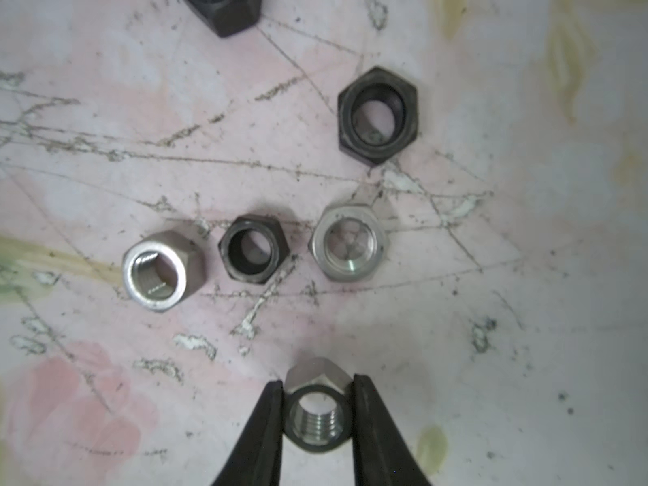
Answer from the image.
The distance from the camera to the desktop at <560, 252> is 9.8 cm.
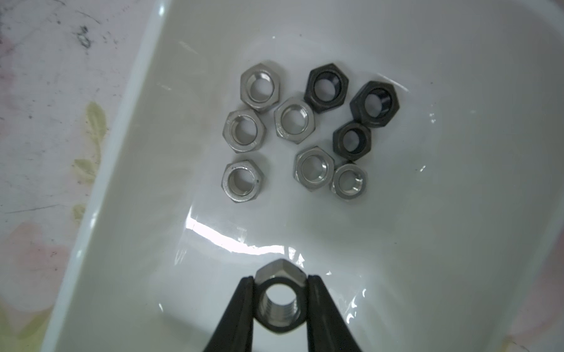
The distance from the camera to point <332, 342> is 6.2 cm.
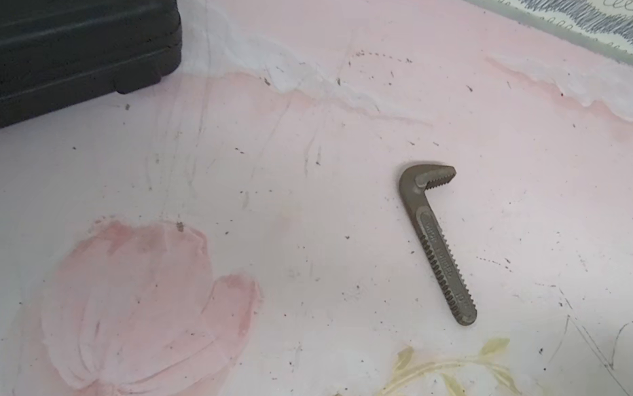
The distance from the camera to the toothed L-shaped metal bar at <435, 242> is 36.9 cm.
